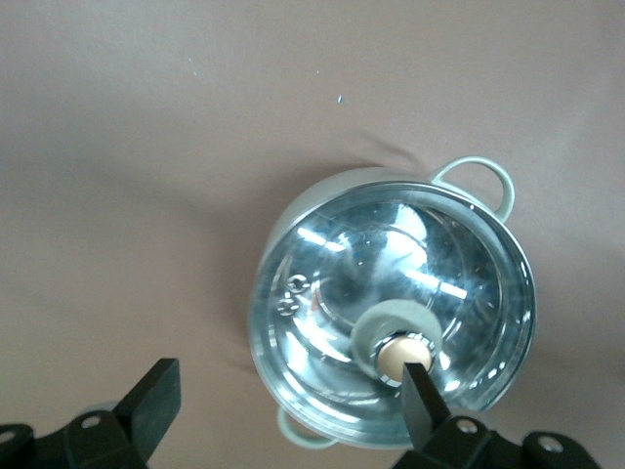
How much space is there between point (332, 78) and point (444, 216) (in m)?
0.190

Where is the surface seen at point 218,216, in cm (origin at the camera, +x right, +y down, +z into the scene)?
(-11.0, -2.5, 42.9)

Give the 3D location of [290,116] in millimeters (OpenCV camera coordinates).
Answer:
(-27, -131, 405)

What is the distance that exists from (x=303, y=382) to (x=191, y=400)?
0.701 ft

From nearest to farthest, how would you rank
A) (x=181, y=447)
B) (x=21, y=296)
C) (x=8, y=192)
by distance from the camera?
(x=8, y=192) < (x=21, y=296) < (x=181, y=447)

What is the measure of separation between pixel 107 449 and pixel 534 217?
1.503 ft

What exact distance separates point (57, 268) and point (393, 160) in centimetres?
40.9

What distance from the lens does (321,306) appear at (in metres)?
0.381

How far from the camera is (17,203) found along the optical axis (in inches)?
16.78

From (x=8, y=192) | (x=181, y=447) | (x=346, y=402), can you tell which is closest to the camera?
(x=346, y=402)

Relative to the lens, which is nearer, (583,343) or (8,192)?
(8,192)

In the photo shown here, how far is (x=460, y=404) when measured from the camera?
333 millimetres

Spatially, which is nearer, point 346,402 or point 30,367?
point 346,402

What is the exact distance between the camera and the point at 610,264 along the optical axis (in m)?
0.440

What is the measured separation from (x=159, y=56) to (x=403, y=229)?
0.309 m

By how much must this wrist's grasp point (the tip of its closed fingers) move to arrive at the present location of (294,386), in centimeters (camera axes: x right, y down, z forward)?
(-0.9, 7.1, 17.6)

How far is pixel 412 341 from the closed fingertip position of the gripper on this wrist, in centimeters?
12.2

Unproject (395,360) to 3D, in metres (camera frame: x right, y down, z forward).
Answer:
(0.055, 0.082, 0.257)

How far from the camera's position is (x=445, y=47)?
38.9 cm

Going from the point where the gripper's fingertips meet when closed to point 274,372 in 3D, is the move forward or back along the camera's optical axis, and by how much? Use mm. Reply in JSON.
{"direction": "forward", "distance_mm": 167}

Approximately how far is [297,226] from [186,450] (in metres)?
0.391

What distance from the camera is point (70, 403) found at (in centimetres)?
48.2

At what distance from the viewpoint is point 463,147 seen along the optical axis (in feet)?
1.348

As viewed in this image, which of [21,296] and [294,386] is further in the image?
[21,296]

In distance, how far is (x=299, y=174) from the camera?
418mm

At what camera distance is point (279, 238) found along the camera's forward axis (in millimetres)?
293

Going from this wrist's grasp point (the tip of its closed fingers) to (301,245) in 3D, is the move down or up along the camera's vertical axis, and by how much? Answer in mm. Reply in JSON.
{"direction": "up", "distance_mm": 57}
